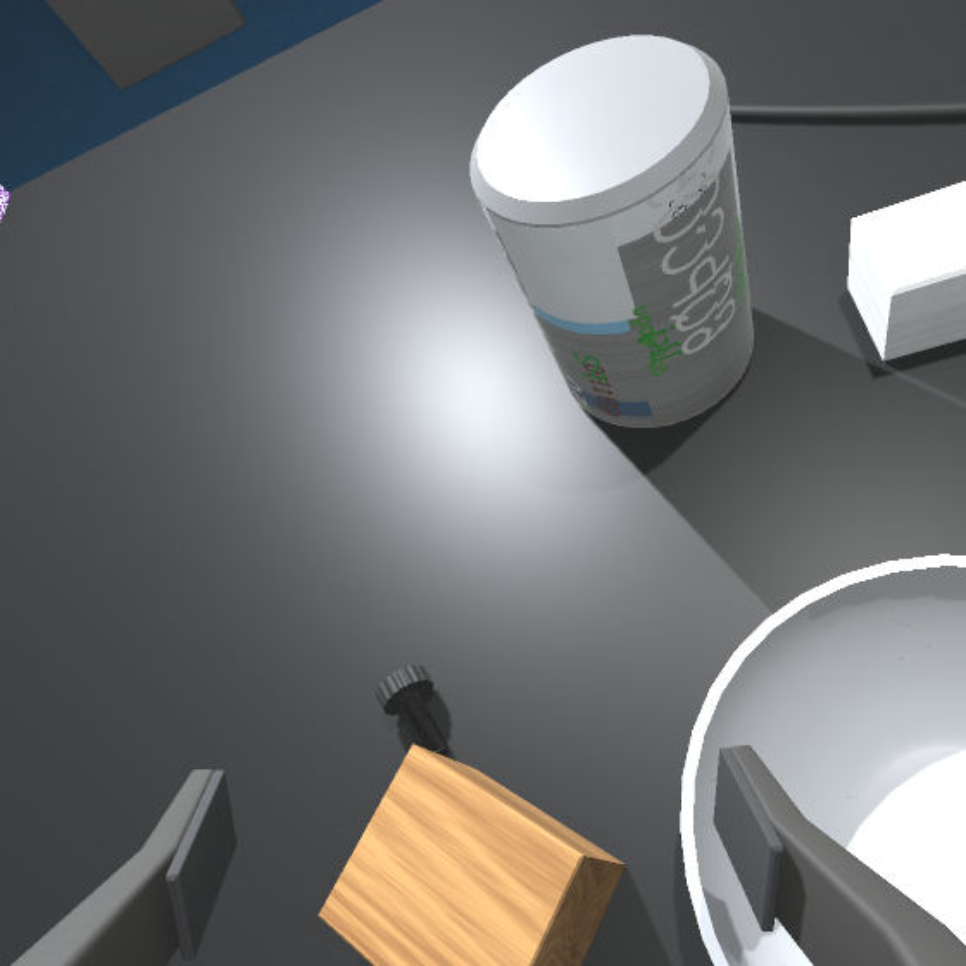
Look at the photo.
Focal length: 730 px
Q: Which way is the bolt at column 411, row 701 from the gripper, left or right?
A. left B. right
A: A. left
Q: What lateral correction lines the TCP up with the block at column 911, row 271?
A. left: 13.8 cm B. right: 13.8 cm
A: B. right: 13.8 cm
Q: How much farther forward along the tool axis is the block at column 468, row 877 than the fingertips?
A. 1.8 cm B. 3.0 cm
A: B. 3.0 cm
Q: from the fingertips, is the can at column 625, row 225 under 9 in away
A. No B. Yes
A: B. Yes
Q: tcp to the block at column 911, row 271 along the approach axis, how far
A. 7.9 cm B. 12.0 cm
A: B. 12.0 cm
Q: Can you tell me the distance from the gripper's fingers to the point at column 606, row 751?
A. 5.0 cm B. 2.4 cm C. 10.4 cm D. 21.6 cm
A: C. 10.4 cm
